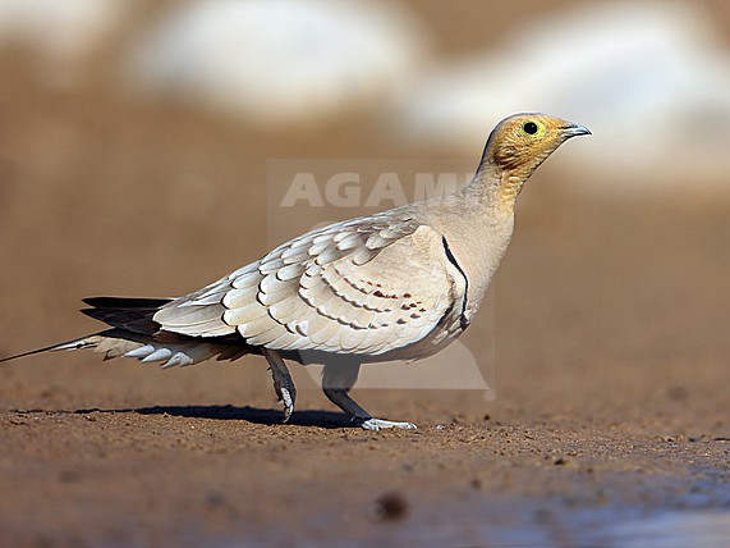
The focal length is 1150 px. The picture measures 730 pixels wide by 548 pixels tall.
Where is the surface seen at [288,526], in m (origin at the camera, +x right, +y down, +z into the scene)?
(-0.36, 1.17, 5.33)

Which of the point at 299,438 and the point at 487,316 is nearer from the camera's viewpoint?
the point at 299,438

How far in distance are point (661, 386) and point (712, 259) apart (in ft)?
21.6

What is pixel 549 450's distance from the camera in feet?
23.5

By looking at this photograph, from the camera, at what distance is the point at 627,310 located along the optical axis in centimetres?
1630

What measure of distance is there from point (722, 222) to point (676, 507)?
582 inches

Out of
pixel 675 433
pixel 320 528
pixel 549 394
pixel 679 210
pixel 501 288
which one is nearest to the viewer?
pixel 320 528

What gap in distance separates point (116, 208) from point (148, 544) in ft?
45.2

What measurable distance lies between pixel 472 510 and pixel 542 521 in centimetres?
34

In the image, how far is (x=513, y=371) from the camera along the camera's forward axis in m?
13.4

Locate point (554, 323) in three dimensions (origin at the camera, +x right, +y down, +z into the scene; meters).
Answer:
(2.56, 0.67, 15.62)

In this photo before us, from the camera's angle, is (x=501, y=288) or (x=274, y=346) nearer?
(x=274, y=346)

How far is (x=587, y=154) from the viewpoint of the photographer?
2187cm

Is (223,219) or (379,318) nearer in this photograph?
(379,318)

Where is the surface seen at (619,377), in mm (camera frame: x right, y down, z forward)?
(2872, 1162, 13028)

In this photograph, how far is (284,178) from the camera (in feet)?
66.2

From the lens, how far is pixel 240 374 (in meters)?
12.6

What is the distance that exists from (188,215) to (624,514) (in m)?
13.4

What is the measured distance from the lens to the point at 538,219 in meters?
19.6

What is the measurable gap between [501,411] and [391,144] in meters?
11.3

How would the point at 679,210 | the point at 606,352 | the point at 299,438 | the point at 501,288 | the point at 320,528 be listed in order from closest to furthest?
1. the point at 320,528
2. the point at 299,438
3. the point at 606,352
4. the point at 501,288
5. the point at 679,210

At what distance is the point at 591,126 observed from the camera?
21.5m

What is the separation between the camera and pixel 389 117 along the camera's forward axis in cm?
2204
